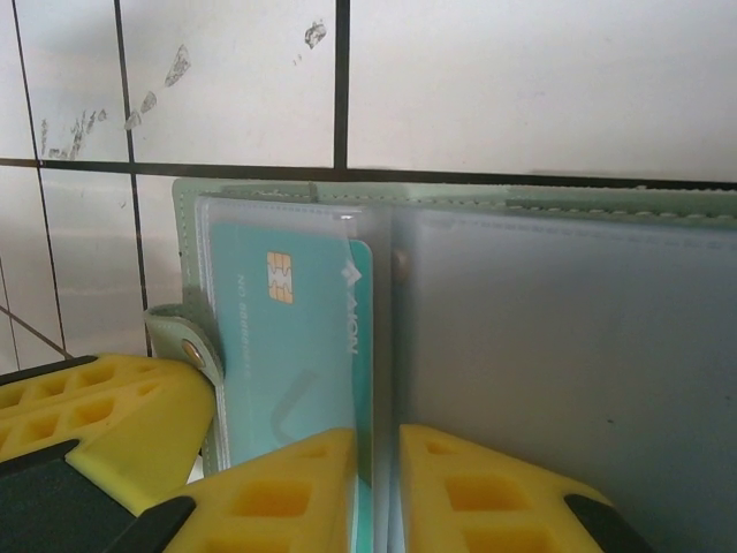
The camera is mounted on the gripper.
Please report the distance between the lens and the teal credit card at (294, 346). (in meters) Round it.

0.10 m from the camera.

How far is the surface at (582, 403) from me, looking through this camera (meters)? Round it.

0.07 m from the camera.

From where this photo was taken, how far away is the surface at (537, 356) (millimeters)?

I'd estimate 71 mm.

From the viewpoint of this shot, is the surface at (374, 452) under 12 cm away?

yes

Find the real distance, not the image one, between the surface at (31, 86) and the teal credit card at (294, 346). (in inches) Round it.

It comes to 8 in.

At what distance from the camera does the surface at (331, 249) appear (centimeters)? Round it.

Approximately 9 cm.

